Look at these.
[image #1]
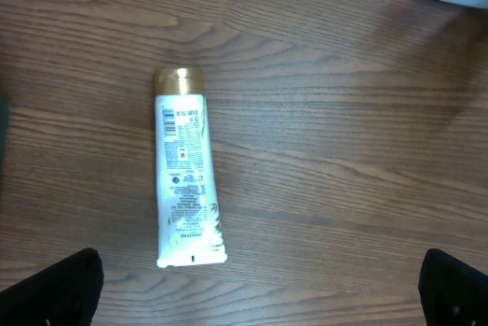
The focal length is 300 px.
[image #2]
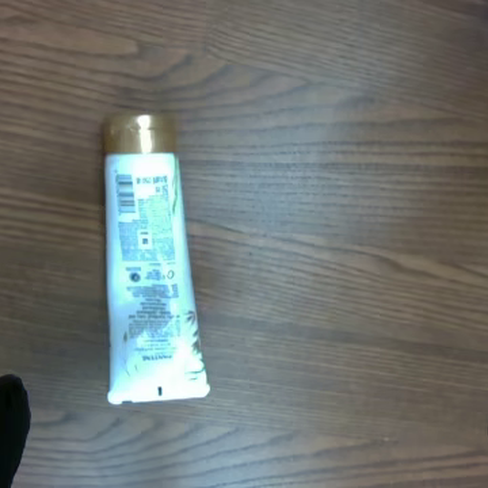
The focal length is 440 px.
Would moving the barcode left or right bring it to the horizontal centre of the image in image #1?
right
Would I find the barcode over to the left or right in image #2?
left
